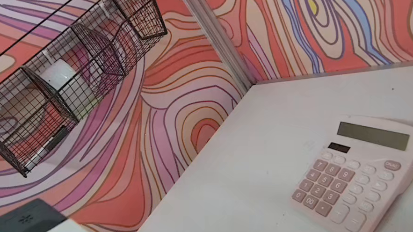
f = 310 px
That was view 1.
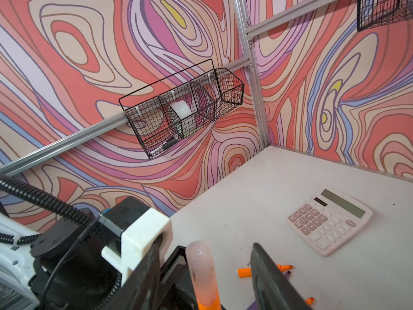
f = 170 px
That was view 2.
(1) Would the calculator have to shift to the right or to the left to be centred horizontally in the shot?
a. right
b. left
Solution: b. left
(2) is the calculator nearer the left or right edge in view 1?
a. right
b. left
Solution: a. right
